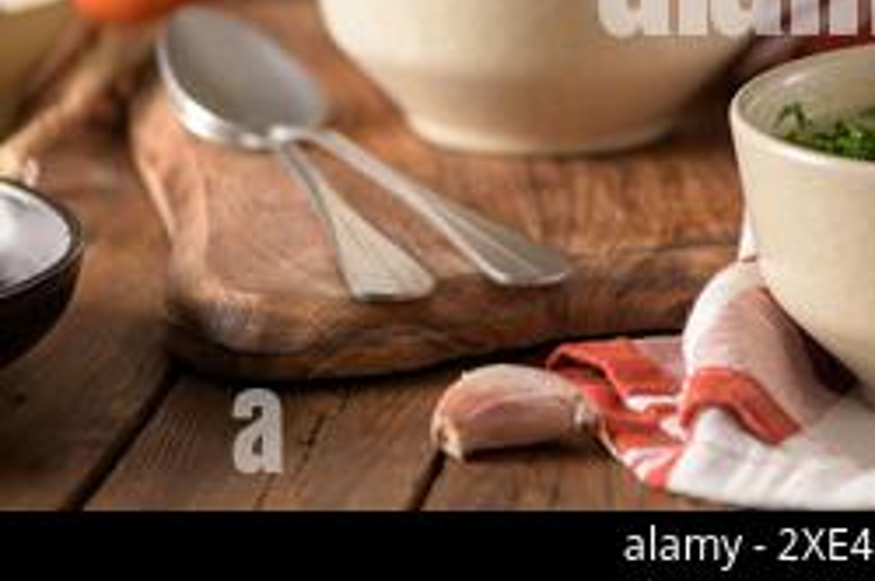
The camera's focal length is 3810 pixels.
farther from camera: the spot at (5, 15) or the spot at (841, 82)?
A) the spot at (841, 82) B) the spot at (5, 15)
B)

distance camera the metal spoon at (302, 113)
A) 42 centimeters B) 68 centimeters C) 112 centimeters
C)

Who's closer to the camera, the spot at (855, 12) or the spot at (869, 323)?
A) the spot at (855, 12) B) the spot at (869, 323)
B)

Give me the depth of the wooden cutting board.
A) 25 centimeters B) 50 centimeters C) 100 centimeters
C)

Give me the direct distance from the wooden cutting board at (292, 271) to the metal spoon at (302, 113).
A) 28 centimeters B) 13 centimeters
B)

